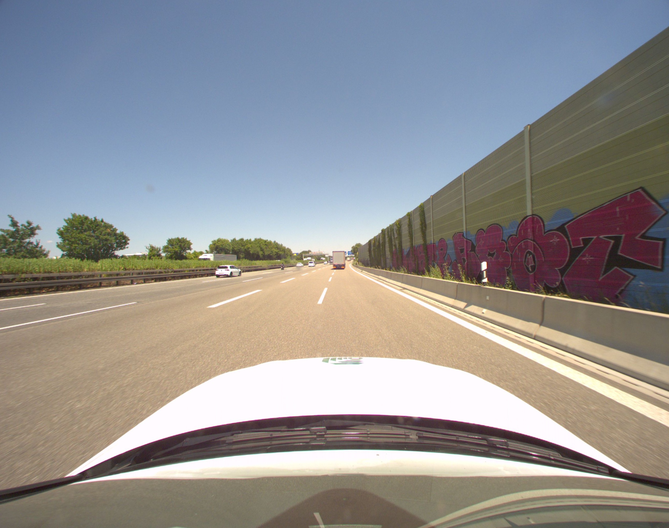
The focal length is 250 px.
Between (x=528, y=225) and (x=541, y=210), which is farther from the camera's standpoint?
(x=528, y=225)

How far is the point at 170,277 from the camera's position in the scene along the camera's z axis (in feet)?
90.0

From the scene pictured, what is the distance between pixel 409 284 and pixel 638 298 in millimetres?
9188

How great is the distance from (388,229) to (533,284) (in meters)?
21.7

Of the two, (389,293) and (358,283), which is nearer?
(389,293)

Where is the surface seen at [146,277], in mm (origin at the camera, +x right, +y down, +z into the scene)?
(-16659, 1241, 21664)

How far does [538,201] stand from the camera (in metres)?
7.32

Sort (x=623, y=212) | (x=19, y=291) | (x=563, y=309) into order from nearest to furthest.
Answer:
(x=563, y=309) → (x=623, y=212) → (x=19, y=291)

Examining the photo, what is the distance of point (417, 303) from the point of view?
9216 mm

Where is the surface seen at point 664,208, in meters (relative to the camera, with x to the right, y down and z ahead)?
(5.89, -0.96, 4.53)

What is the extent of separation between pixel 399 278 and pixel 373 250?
2405 cm

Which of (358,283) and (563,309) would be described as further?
(358,283)

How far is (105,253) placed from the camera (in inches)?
1653

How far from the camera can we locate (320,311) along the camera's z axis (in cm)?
808

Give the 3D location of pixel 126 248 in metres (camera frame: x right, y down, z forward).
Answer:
(-38.22, -2.57, 44.95)

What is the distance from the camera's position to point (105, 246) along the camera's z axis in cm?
4195

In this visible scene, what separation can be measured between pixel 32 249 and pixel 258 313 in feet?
150

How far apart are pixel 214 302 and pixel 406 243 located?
16.2m

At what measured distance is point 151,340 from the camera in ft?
17.2

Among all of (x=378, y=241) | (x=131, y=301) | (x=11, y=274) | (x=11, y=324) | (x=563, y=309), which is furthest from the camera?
(x=378, y=241)

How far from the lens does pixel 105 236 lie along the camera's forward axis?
40.5 m

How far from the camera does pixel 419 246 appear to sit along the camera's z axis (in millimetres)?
18355

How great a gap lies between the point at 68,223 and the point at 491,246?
56596 mm
